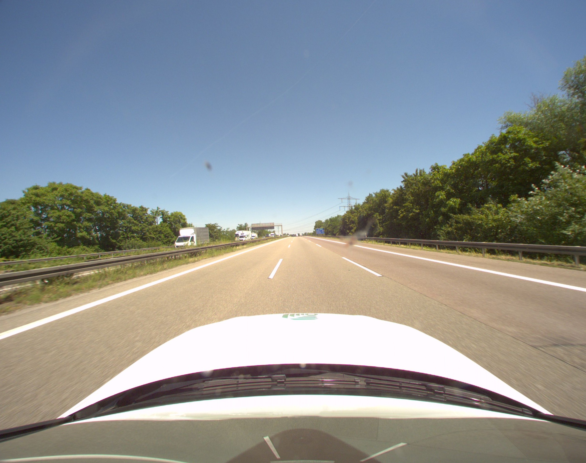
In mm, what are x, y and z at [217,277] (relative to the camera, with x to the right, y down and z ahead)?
(-2939, 1708, 8098)

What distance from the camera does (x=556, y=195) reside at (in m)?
11.5

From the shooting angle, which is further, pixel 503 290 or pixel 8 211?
pixel 8 211

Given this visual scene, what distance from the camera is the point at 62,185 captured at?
3209 cm

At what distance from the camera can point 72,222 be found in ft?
97.5

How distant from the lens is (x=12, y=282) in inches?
222

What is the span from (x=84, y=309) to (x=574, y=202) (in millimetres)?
19812

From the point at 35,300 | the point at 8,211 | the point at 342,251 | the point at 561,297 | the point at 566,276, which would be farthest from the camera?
the point at 8,211

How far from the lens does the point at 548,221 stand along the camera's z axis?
37.2 ft

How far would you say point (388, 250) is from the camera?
1767 centimetres

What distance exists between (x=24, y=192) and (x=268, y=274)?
1674 inches

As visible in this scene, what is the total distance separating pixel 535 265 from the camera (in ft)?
28.3

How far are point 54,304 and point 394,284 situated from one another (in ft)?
28.4

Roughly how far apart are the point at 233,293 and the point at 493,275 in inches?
315

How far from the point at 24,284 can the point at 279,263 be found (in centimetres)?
858

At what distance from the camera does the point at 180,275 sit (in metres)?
8.84

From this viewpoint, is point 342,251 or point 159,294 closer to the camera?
point 159,294

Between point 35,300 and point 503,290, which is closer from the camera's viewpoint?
point 503,290

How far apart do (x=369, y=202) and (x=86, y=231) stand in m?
46.5

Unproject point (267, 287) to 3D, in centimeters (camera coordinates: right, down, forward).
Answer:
(-85, 162, 626)

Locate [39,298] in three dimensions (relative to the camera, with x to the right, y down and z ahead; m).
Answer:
(-6.65, 1.75, 5.66)

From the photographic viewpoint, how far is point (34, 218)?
1077 inches

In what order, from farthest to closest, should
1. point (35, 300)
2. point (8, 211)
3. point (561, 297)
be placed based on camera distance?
point (8, 211)
point (35, 300)
point (561, 297)
